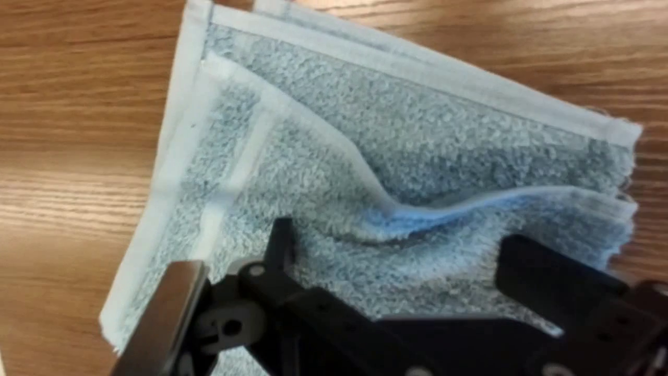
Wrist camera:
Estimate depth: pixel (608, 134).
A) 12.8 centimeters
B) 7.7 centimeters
A
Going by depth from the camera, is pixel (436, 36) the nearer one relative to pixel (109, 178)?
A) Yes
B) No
A
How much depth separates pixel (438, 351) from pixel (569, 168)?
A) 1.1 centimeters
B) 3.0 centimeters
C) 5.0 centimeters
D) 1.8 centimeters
C
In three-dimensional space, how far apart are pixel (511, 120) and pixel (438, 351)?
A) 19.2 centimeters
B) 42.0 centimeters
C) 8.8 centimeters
C
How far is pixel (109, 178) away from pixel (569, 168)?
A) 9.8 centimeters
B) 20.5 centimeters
B
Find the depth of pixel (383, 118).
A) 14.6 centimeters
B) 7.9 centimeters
A
